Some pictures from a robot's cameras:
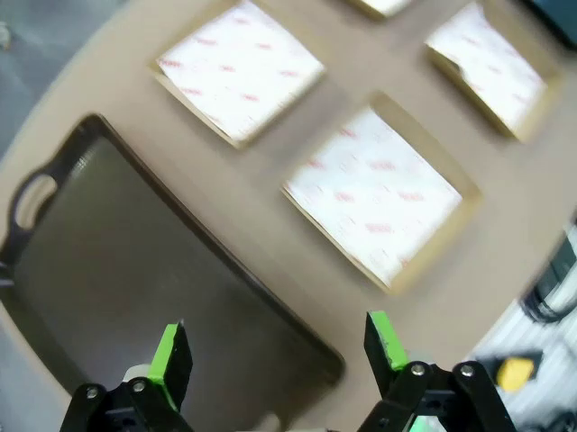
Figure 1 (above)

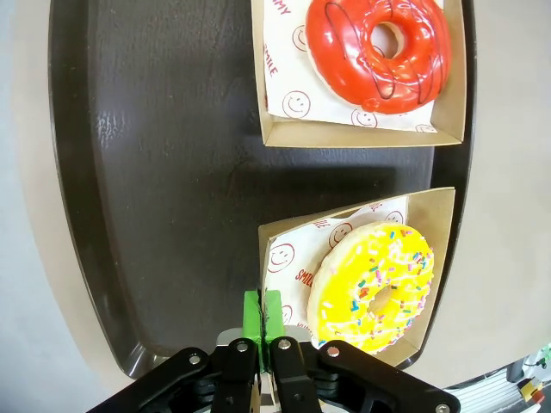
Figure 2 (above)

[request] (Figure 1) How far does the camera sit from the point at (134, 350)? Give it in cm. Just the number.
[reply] 31.7
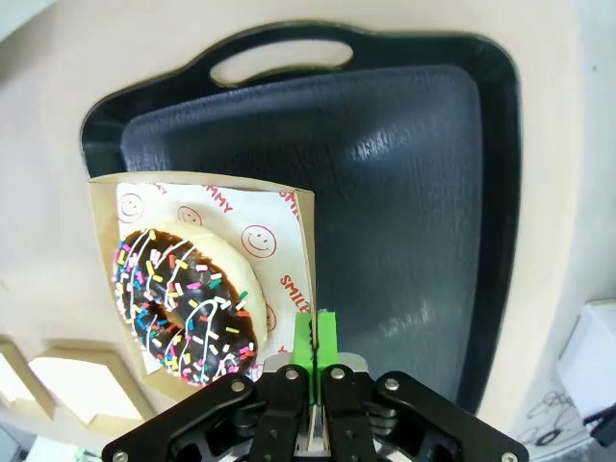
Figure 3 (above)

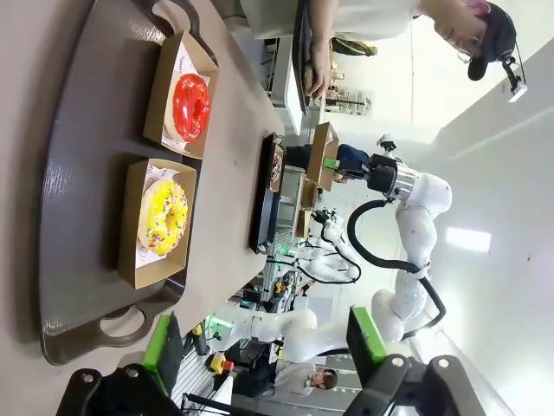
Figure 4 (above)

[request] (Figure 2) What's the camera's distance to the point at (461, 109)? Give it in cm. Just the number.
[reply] 17.1
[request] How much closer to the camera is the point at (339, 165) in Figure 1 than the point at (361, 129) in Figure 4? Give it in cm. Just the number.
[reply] 441.0
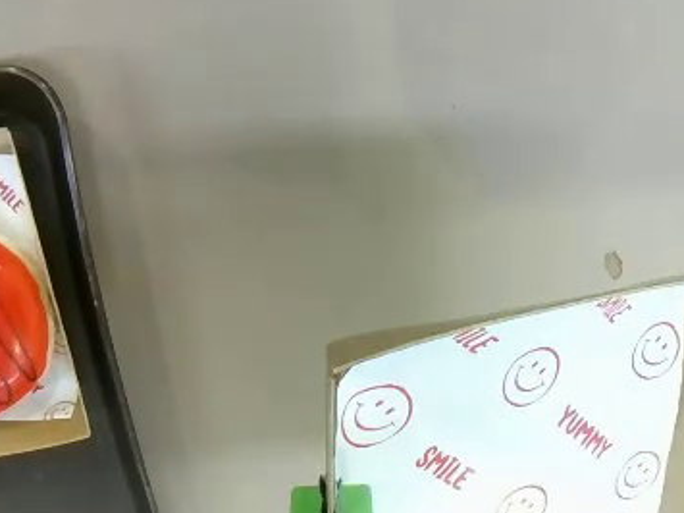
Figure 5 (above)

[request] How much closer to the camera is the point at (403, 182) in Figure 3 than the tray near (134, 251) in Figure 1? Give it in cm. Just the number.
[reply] 9.3
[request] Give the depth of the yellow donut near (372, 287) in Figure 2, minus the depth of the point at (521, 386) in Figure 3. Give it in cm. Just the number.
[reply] -16.6
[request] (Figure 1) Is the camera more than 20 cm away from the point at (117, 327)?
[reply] yes
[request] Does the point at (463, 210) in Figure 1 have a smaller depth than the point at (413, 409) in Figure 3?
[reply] no
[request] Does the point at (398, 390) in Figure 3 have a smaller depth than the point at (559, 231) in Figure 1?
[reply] yes
